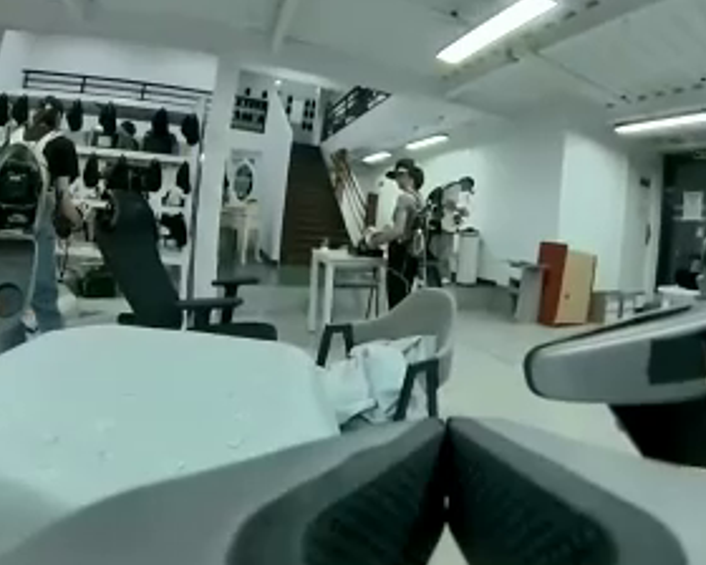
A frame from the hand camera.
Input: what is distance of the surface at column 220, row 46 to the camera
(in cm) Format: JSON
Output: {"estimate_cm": 347}
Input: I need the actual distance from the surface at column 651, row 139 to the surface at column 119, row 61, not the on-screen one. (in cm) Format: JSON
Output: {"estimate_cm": 1007}
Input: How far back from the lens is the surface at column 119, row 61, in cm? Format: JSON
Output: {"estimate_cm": 692}
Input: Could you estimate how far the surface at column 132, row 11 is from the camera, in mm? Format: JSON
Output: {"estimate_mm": 3121}
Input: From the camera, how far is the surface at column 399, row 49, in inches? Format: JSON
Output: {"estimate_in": 138}
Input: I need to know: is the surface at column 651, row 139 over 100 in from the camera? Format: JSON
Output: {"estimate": true}
